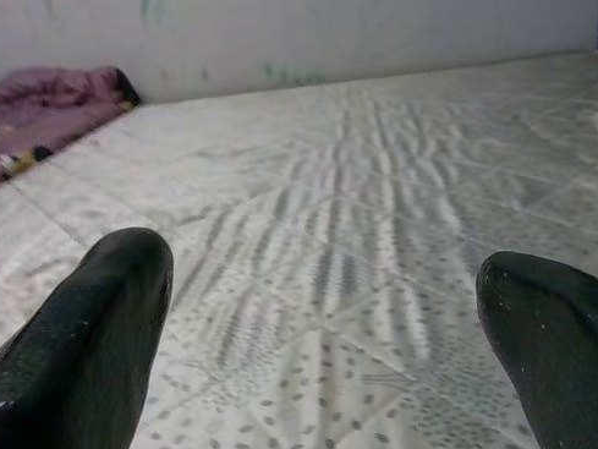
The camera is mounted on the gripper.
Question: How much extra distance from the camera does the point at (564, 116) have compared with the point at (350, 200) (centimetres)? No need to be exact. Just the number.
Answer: 20

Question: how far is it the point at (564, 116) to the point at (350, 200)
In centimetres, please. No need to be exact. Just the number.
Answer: 46

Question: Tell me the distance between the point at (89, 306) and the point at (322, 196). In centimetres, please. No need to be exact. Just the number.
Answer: 61

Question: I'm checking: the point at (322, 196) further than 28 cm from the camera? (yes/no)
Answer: Yes

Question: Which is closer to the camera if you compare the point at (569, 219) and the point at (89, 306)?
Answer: point at (89, 306)

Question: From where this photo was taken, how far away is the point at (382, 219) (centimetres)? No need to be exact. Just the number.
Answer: 59

